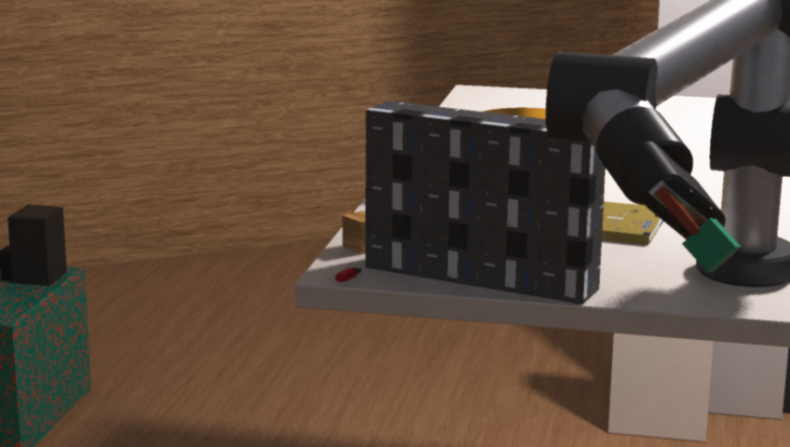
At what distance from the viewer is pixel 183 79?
446.0 cm

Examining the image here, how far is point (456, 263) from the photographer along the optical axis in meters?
1.78

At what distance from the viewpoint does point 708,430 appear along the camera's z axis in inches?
135.55

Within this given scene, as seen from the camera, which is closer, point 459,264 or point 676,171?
point 676,171

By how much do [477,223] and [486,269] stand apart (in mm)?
57

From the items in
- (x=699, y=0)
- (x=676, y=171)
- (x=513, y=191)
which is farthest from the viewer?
(x=699, y=0)

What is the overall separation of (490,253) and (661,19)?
167.3cm

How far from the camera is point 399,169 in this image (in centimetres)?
178.2

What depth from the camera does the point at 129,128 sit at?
443.9 cm

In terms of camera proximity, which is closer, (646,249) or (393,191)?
(393,191)

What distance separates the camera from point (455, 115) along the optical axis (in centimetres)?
175.8

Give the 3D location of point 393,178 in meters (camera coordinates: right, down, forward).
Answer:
(-0.002, -0.054, 1.788)

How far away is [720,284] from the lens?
1792 mm

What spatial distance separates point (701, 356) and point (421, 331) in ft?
3.02

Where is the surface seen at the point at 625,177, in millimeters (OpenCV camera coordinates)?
(213, -43, 1396)

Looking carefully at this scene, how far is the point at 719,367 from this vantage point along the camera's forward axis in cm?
349.3

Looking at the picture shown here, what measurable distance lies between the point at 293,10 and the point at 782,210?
265.9cm
